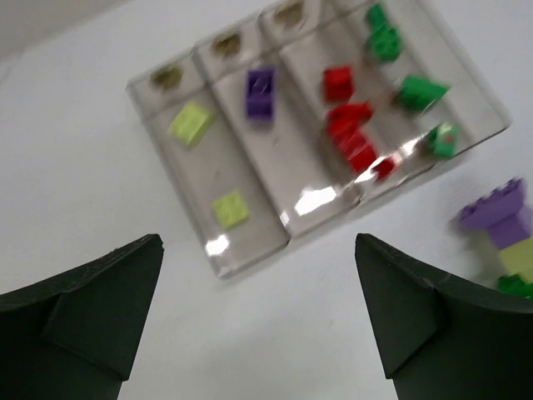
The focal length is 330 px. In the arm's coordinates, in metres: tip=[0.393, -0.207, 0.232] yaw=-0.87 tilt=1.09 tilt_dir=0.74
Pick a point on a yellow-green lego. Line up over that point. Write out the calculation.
Yellow-green lego: at (230, 208)
Where the gripper would land: (279, 257)
Gap right in the image ≈ -0.052 m
Gap up in the image ≈ 0.052 m
Image right, in the arm's axes = (cos(yaw), sin(yaw)) = (cos(-0.87), sin(-0.87)) = (0.645, -0.764)
Image up, in the arm's axes = (-sin(yaw), cos(yaw)) = (0.764, 0.645)
Move = gap right × image right + gap up × image up = -0.052 × (0.645, -0.764) + 0.052 × (0.764, 0.645) = (0.006, 0.073) m
Goal = tip + move = (0.393, -0.207) + (0.006, 0.073) = (0.399, -0.134) m
Distance to move = √(0.006² + 0.073²) = 0.073 m
Lined up to begin with (within 0.02 m)? 0.073 ≥ 0.02, so no
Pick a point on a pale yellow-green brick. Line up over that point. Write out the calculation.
Pale yellow-green brick: at (517, 256)
Where the gripper would land: (279, 257)
Gap right in the image ≈ 0.219 m
Gap up in the image ≈ -0.004 m
Image right, in the arm's axes = (cos(yaw), sin(yaw)) = (cos(-0.87), sin(-0.87)) = (0.645, -0.764)
Image up, in the arm's axes = (-sin(yaw), cos(yaw)) = (0.764, 0.645)
Move = gap right × image right + gap up × image up = 0.219 × (0.645, -0.764) + (-0.004) × (0.764, 0.645) = (0.138, -0.170) m
Goal = tip + move = (0.393, -0.207) + (0.138, -0.170) = (0.531, -0.377) m
Distance to move = √(0.138² + (-0.170)²) = 0.219 m
Lined up to begin with (within 0.02 m)? 0.219 ≥ 0.02, so no
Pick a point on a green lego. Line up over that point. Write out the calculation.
Green lego: at (419, 93)
Where the gripper would land: (279, 257)
Gap right in the image ≈ 0.154 m
Gap up in the image ≈ 0.171 m
Image right, in the arm's axes = (cos(yaw), sin(yaw)) = (cos(-0.87), sin(-0.87)) = (0.645, -0.764)
Image up, in the arm's axes = (-sin(yaw), cos(yaw)) = (0.764, 0.645)
Move = gap right × image right + gap up × image up = 0.154 × (0.645, -0.764) + 0.171 × (0.764, 0.645) = (0.230, -0.007) m
Goal = tip + move = (0.393, -0.207) + (0.230, -0.007) = (0.623, -0.214) m
Distance to move = √(0.230² + (-0.007)²) = 0.230 m
Lined up to begin with (within 0.02 m)? 0.230 ≥ 0.02, so no
